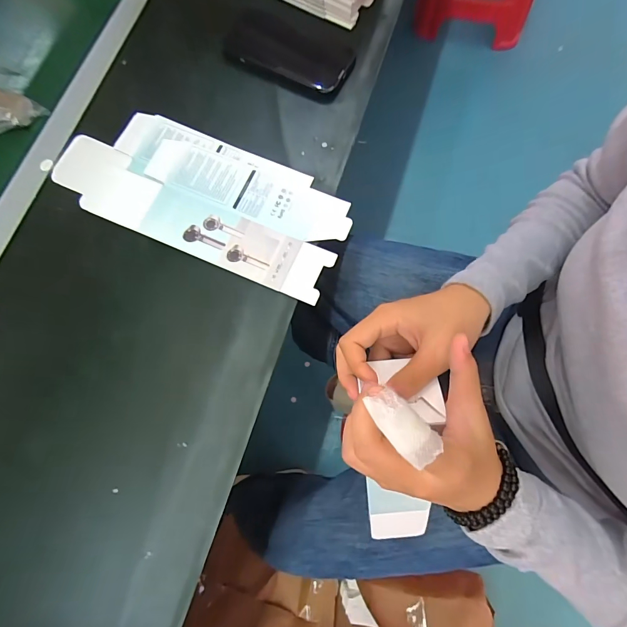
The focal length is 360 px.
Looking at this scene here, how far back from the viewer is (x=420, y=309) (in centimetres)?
27.3

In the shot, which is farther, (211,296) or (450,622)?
(450,622)

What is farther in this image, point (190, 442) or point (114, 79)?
point (114, 79)

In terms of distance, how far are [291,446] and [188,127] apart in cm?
83.3

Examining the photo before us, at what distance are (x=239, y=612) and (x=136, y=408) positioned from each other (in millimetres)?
677

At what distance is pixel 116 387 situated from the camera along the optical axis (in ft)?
1.089

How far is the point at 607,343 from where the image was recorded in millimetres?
221

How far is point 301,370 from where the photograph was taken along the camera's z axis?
1.054 meters

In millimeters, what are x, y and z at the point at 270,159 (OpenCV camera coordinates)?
(-47, -165, 392)

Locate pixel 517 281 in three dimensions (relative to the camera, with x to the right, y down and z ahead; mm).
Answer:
(163, -25, 292)

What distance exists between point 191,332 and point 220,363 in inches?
1.61

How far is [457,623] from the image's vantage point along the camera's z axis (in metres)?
0.673

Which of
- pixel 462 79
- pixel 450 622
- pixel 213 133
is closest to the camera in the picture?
pixel 213 133

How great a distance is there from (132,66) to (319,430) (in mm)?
893

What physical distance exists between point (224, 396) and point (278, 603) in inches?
26.95

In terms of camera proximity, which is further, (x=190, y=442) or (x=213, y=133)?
(x=213, y=133)

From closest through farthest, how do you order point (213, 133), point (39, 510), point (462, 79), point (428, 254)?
point (39, 510), point (213, 133), point (428, 254), point (462, 79)

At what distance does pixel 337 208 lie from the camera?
374mm

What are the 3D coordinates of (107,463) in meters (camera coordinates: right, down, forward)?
(-0.181, 0.132, 0.320)

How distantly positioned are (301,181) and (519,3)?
134.0 cm

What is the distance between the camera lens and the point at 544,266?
317mm

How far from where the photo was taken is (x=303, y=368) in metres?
1.054

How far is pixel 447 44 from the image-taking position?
4.309 feet
